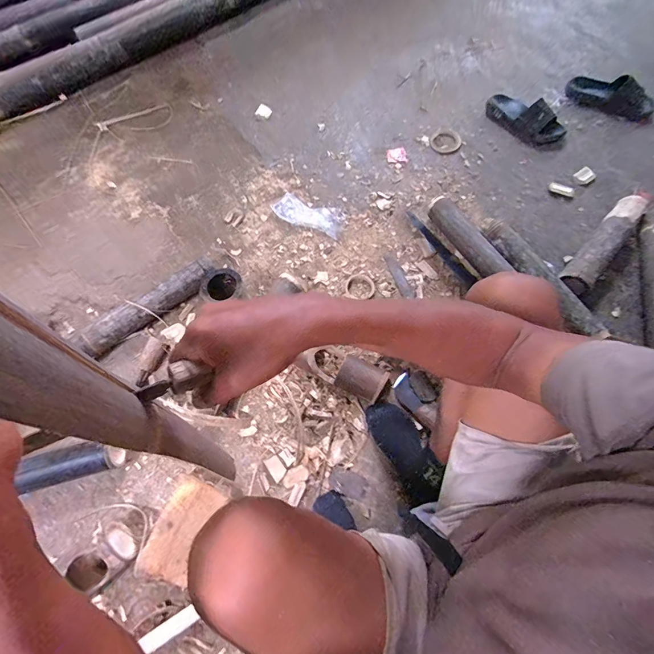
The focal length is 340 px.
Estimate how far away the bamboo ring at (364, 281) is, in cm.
90.4
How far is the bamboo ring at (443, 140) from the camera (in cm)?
108.0
